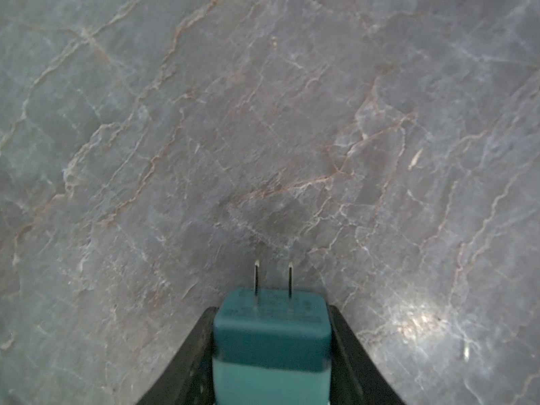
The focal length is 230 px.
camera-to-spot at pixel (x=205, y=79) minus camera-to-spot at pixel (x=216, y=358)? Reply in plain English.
The extra depth of the spot at pixel (x=205, y=79) over the spot at pixel (x=216, y=358) is 0.8 in.
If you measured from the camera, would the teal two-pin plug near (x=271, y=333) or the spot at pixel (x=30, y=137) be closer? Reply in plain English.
Comparing the teal two-pin plug near (x=271, y=333) and the spot at pixel (x=30, y=137), the smaller distance from the camera belongs to the teal two-pin plug near (x=271, y=333).
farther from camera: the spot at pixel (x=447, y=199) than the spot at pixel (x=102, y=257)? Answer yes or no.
no
